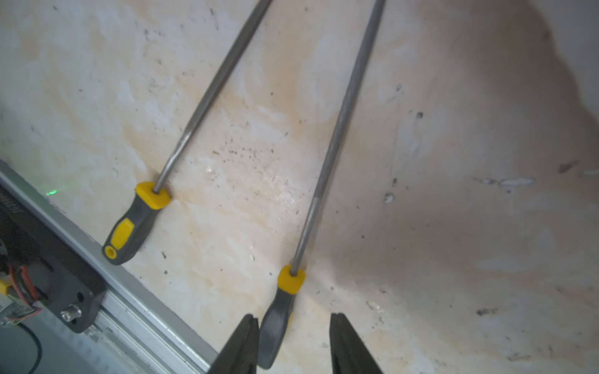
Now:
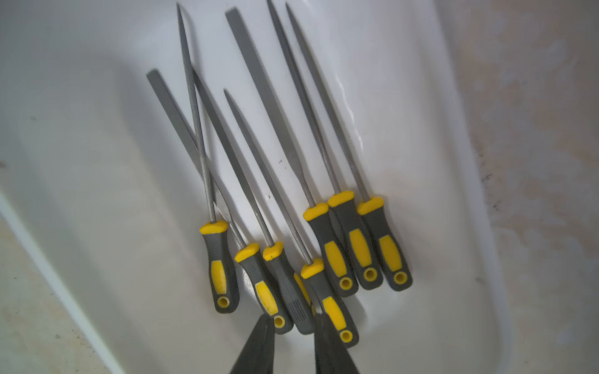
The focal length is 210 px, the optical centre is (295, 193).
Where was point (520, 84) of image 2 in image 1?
out of view
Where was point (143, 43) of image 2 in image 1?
out of view
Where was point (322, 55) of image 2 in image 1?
out of view
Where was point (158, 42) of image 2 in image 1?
out of view
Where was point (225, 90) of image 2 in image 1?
out of view
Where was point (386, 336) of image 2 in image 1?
out of view
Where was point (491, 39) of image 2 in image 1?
out of view
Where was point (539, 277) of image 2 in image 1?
out of view
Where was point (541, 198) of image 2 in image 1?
out of view
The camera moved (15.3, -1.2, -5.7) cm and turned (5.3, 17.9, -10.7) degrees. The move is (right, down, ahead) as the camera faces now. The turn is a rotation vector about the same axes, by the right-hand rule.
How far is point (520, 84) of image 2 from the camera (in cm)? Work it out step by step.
Match in image 1: out of view, so can't triangulate
Depth by eye ≈ 12.7 cm
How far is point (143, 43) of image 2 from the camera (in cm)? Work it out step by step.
Match in image 1: out of view, so can't triangulate
Depth by eye ≈ 12.8 cm
